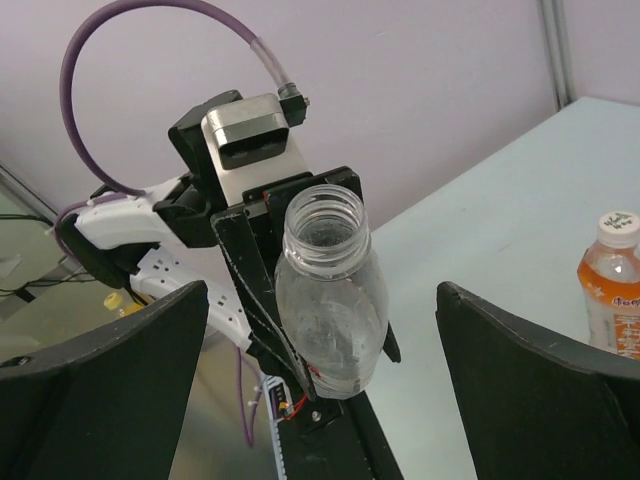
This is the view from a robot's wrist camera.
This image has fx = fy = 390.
Q1. What's the remaining forward stroke to the white cap at (618, 227)?
A1. 130 millimeters.

Q2. How big is the gap between the gripper tips and the bottle at (336, 319)?
A2. 34 millimeters.

Q3. The white cap at (618, 227), left of the hand or right of it?
A3. Right.

